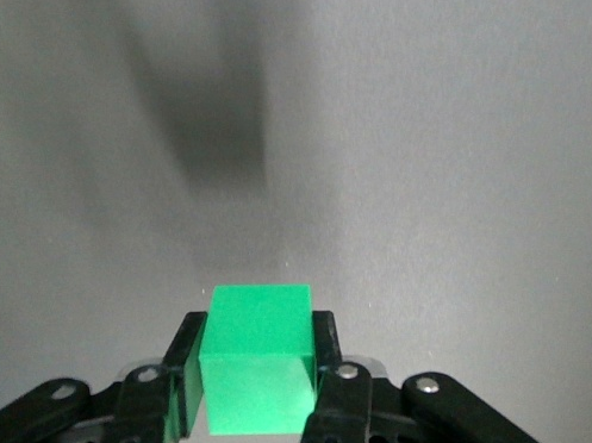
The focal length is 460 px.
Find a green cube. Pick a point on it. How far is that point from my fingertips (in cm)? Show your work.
Where the fingertips would meet: pixel (260, 358), depth ≈ 16.4 cm
Green cube: pixel (259, 361), depth ≈ 13.7 cm
Forward = object depth - fingertip depth = 13.7 - 16.4 = -2.7 cm
Right of the fingertips ≈ 0.1 cm
Down from the fingertips ≈ -0.9 cm
Straight-line distance = √(forward² + right² + down²) = √((-2.7)² + 0.1² + (-0.9)²) = 2.8 cm
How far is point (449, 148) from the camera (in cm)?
20.3
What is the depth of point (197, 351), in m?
0.139
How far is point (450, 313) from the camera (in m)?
0.250
